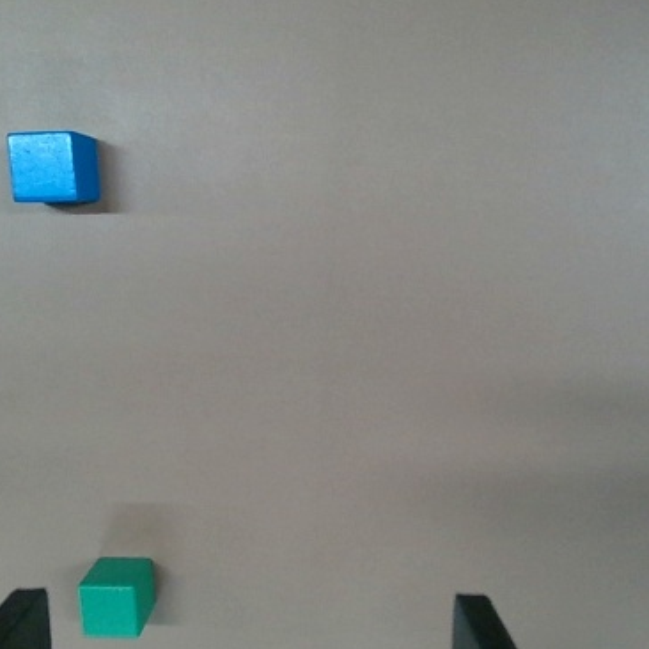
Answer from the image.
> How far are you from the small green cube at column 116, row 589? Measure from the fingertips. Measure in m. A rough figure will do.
0.44 meters.
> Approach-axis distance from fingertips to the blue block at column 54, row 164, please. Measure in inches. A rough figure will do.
14 inches.
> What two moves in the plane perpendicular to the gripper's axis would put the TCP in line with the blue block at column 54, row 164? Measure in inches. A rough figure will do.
7 inches to the left / 6 inches up.
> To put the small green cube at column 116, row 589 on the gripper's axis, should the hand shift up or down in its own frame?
Down.
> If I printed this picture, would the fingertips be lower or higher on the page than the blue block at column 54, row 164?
Lower.
